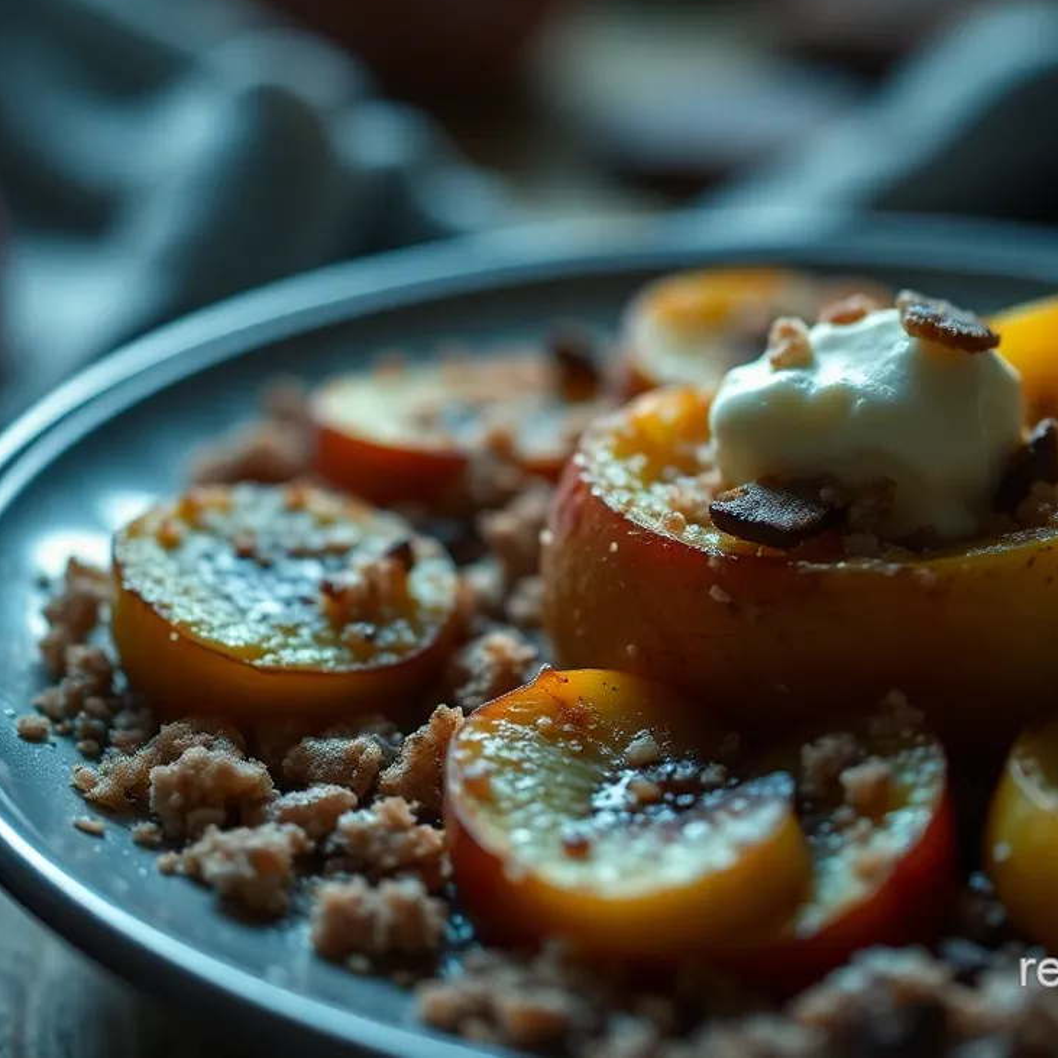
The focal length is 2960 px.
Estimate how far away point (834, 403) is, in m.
0.310
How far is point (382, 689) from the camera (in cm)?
32.0
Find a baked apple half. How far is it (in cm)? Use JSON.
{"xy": [968, 611], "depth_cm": 29.9}
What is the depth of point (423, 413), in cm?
37.9
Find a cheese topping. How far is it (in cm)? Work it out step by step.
Position in the image: (876, 423)
Opposite edges: (715, 398), (1018, 442)
Span in the image = √((1018 − 715)² + (442 − 398)²) = 306 px
Physical span ≈ 3.2 cm
Distance from the camera = focal length × physical span ÷ span in the image = 2960 × 3.2 ÷ 306 = 31.0 cm
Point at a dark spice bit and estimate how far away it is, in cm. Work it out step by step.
Position in the image: (772, 513)
Opposite edges: (711, 513), (837, 511)
Span in the image = √((837 − 711)² + (513 − 511)²) = 126 px
Physical span ≈ 1.3 cm
Distance from the camera = focal length × physical span ÷ span in the image = 2960 × 1.3 ÷ 126 = 30.5 cm
